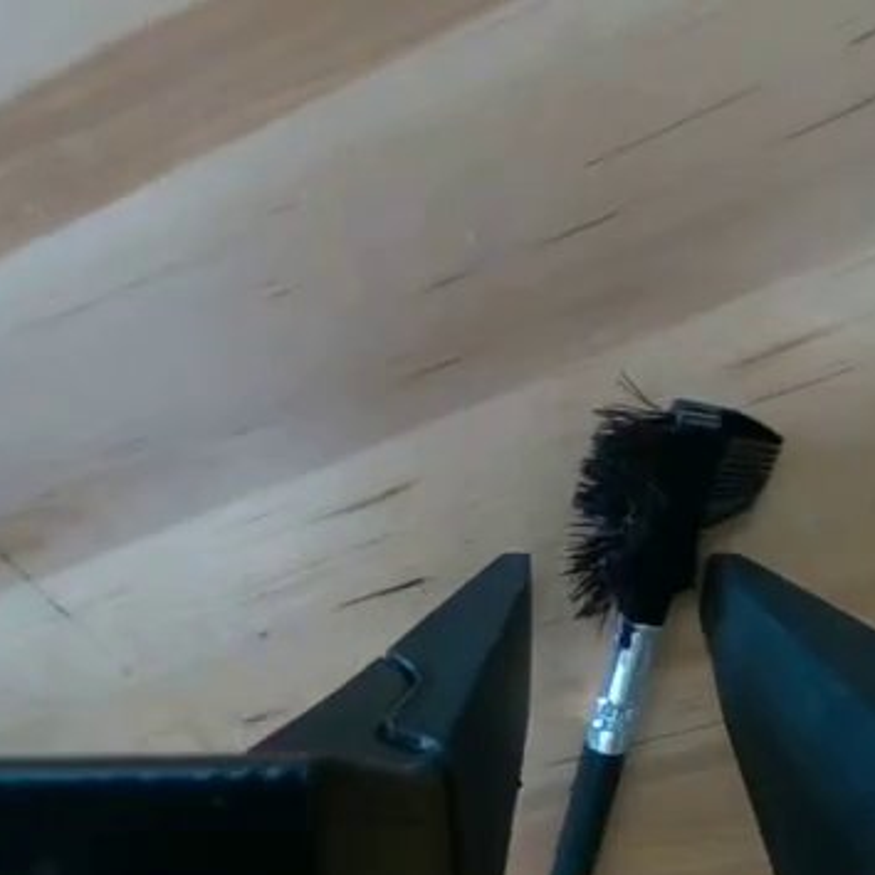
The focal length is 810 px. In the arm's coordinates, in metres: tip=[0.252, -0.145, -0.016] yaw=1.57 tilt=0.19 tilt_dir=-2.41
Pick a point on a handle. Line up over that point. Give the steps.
Handle: pixel (596, 779)
Going straight down, the gripper lands at: (636, 584)
Gap right in the picture: about -0.005 m
Gap up in the picture: about -0.027 m
Picture right, in the arm's axes = (cos(yaw), sin(yaw)) = (cos(1.57), sin(1.57)) = (0.001, 1.000)
Picture up, in the arm's axes = (-sin(yaw), cos(yaw)) = (-1.000, 0.001)
Move = gap right * picture right + gap up * picture up = -0.005 * (0.001, 1.000) + (-0.027) * (-1.000, 0.001) = (0.027, -0.005) m
Target = tip + move = (0.252, -0.145) + (0.027, -0.005) = (0.279, -0.150) m
Distance to move = sqrt(0.027^2 + (-0.005)^2) = 0.027 m
Lined up to begin with (within 0.02 m)? 0.027 >= 0.02, so no
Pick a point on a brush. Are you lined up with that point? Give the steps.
Brush: pixel (678, 465)
Going straight down, the gripper lands at: (636, 584)
Gap right in the picture: about 0.005 m
Gap up in the picture: about 0.018 m
Picture right, in the arm's axes = (cos(yaw), sin(yaw)) = (cos(1.57), sin(1.57)) = (0.001, 1.000)
Picture up, in the arm's axes = (-sin(yaw), cos(yaw)) = (-1.000, 0.001)
Move = gap right * picture right + gap up * picture up = 0.005 * (0.001, 1.000) + 0.018 * (-1.000, 0.001) = (-0.018, 0.005) m
Target = tip + move = (0.252, -0.145) + (-0.018, 0.005) = (0.234, -0.140) m
Distance to move = sqrt((-0.018)^2 + 0.005^2) = 0.019 m
Lined up (within 0.02 m)? 0.019 < 0.02, so yes
